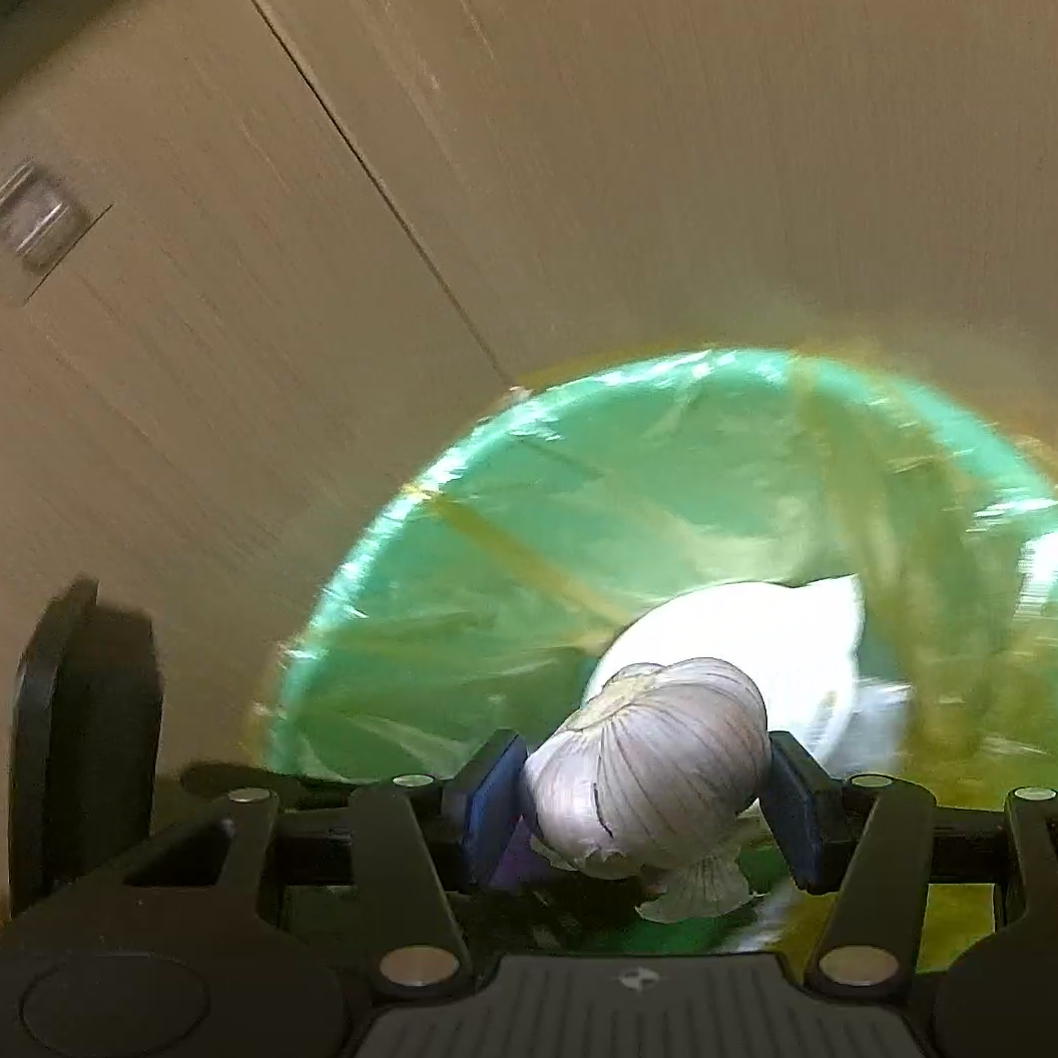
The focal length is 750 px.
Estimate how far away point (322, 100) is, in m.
0.244
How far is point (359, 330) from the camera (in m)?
0.312
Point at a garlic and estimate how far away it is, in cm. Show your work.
Pixel: (648, 775)
Edge pixels: (525, 788), (759, 788)
Size in pixels = 759 − 525 = 234 px
True size ≈ 3.8 cm
Distance = focal length × true size ÷ size in pixels = 750 × 3.8 ÷ 234 = 12.2 cm
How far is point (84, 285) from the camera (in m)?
0.208
